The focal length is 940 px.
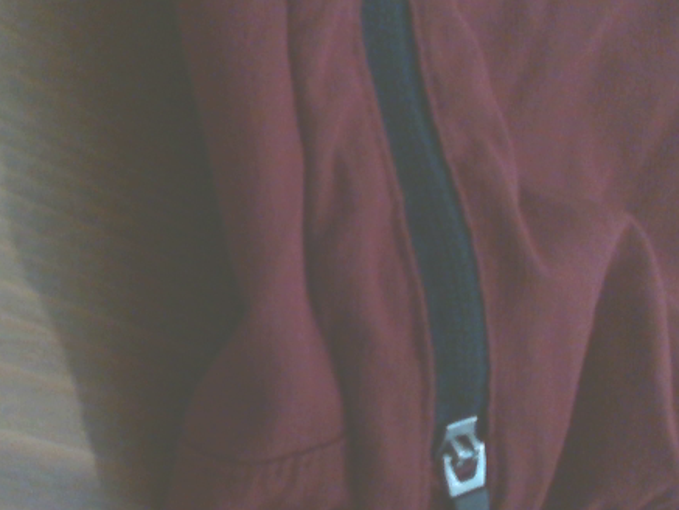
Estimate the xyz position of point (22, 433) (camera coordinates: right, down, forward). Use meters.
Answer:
(-0.041, 0.023, 0.117)

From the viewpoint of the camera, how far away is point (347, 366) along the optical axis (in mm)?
125

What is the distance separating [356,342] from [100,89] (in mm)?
49

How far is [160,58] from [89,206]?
0.025 metres

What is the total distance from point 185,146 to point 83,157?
1.7 cm

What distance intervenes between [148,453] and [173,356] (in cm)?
1.4

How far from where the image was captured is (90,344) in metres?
0.124

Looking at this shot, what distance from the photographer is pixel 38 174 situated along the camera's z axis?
0.394 ft

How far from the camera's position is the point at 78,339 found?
123 millimetres

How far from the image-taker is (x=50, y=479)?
0.120 metres

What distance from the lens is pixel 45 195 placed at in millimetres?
121

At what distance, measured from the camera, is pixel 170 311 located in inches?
5.26

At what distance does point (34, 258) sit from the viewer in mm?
119

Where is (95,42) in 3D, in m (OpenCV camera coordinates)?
(-0.033, -0.028, 0.127)

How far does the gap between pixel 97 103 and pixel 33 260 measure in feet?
0.076

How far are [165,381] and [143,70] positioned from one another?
0.044 m

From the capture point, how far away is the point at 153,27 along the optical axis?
133 millimetres

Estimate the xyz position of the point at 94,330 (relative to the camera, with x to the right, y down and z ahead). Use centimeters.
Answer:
(-3.3, 1.0, 12.5)
